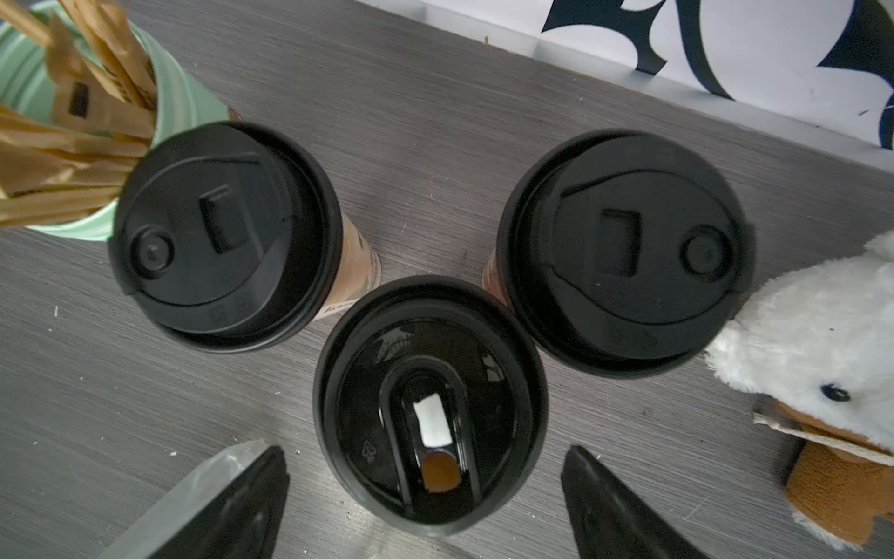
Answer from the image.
If a bug swapped left and right in a detector, which object would it wrongly call the right one, the plush bear @ <783, 342> or the brown paper-wrapped stick @ <88, 144>?
the brown paper-wrapped stick
If the wrist rolled 180 degrees so the camera is upside down, would the plush bear @ <783, 342> show up to the right or left of the brown paper-wrapped stick @ <88, 144>?
left
Is it correct to say that the plush bear @ <783, 342> sits nearer to the camera than the brown paper-wrapped stick @ <88, 144>?
no
If a cord tied at the lens exactly reached the plush bear @ <783, 342>, would it be too short for the brown paper-wrapped stick @ <88, 144>?
no
To drag a selection box from the center of the plush bear @ <783, 342> to the center of the brown paper-wrapped stick @ <88, 144> in top-origin pixel coordinates, would the y displacement be positive or negative?
negative
